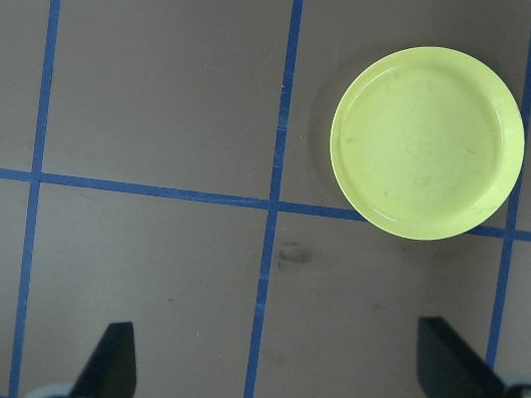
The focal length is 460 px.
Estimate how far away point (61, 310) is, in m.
0.478
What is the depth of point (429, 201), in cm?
45.9
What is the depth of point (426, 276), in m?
0.466
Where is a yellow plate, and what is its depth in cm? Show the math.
Location: (428, 139)
Edge pixels: (358, 211), (495, 74)
Apparent span = √((495 - 358)² + (211 - 74)²) = 194 px
Real span ≈ 18.4 cm
Depth = focal length × real span / apparent span = 460 × 18.4 / 194 = 43.6 cm
